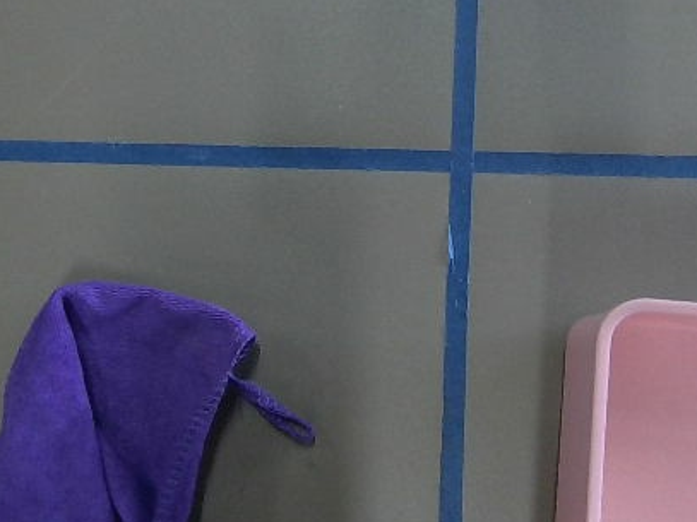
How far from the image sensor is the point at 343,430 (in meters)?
0.360

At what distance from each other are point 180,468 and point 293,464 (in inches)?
1.98

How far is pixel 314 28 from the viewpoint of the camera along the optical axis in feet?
1.195

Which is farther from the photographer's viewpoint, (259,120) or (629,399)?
(259,120)

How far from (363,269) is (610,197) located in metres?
0.115

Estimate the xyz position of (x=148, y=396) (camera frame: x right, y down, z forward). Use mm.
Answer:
(-91, 62, 367)

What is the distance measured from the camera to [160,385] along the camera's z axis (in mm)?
366

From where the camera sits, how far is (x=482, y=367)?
354 millimetres

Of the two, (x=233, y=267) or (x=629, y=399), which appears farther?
(x=233, y=267)

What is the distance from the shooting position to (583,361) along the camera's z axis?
11.31 inches

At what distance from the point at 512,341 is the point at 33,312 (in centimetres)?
22.2

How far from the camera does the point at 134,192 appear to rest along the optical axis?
371mm

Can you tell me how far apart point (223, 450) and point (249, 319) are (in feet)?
0.200

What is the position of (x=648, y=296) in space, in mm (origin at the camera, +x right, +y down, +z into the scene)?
(133, 16, 348)

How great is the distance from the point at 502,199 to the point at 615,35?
0.297ft

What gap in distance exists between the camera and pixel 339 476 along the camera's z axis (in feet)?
1.180

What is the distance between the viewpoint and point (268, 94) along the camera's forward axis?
1.200 ft

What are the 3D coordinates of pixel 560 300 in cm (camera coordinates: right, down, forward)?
(9.5, 1.8, 35.1)

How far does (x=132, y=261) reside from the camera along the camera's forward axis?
1.218 ft

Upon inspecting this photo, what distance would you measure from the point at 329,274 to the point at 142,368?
3.78 inches
